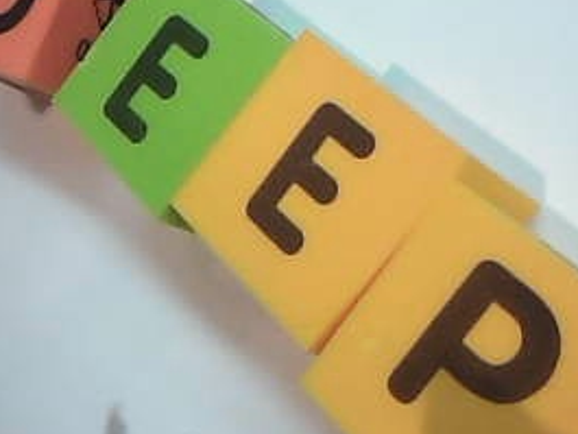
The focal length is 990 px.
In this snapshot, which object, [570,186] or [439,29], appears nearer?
[570,186]

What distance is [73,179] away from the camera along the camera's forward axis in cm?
30.8

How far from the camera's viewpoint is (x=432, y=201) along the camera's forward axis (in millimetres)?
192

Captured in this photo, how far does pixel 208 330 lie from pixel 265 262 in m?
0.069

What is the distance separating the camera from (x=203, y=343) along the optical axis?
10.65 inches

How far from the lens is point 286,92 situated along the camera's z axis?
0.701 ft

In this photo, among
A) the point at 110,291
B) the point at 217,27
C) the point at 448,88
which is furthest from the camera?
the point at 110,291

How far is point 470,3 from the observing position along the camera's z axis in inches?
9.94

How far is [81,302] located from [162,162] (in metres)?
0.083

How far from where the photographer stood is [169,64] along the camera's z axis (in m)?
0.233

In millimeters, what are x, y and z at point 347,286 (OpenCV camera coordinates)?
(11, 13, 197)

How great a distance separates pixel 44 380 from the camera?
0.295m

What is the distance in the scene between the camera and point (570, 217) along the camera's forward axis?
0.750 feet

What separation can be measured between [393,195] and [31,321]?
150 millimetres

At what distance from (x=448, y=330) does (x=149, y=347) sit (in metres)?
0.117

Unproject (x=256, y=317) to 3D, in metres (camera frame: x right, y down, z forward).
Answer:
(-0.009, 0.026, 0.264)

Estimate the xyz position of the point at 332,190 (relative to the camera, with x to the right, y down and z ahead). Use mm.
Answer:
(9, -5, 203)

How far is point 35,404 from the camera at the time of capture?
0.967 ft

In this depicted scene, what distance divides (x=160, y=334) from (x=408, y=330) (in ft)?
0.351

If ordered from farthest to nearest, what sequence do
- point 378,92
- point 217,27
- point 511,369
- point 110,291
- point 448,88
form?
point 110,291, point 448,88, point 217,27, point 378,92, point 511,369

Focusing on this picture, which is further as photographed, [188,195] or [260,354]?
[260,354]

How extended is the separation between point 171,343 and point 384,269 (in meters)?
0.100

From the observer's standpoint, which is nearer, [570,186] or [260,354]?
[570,186]
